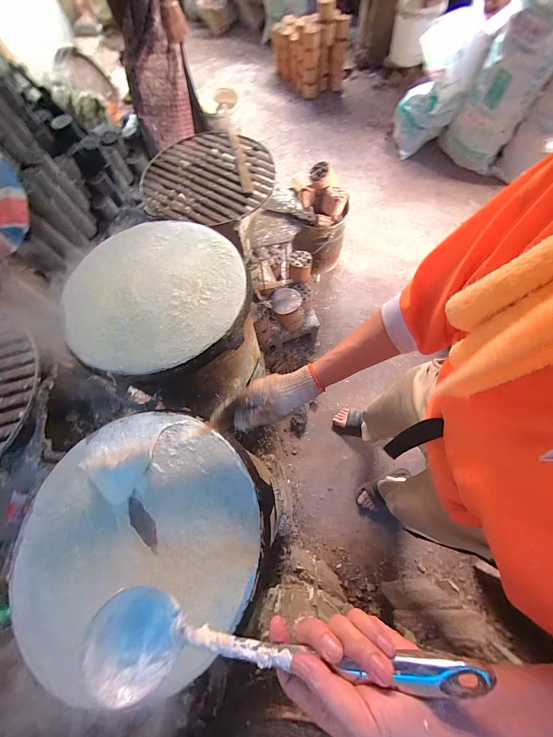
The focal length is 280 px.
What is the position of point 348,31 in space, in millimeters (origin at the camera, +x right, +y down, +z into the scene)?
(438, -2061, 1722)

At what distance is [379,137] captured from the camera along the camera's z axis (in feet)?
5.844

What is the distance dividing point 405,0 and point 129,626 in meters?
2.615

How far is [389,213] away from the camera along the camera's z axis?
1690 mm

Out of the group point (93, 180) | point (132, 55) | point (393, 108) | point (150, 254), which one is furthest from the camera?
point (393, 108)

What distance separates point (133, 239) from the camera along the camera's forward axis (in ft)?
2.059

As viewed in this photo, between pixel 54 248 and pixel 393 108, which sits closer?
pixel 54 248

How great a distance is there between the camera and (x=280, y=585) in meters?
0.780

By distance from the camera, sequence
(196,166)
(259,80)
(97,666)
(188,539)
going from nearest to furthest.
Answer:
(97,666), (188,539), (196,166), (259,80)

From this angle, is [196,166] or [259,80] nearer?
[196,166]

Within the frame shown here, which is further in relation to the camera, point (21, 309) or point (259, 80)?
point (259, 80)

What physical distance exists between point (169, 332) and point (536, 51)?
1902 mm

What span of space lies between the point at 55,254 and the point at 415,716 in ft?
5.892

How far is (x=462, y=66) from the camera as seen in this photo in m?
1.361

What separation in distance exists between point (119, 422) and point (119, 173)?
5.890 ft

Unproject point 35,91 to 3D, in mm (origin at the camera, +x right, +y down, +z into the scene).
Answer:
(-1280, -1469, 1497)

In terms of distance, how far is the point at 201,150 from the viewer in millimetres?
862

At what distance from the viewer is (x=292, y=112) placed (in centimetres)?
201.1

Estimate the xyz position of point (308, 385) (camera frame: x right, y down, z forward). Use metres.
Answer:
(0.045, 0.024, 0.392)

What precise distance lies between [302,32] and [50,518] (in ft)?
8.817

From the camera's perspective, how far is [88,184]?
149.7cm

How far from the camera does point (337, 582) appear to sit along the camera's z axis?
3.499ft

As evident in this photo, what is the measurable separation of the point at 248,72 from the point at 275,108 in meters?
0.336
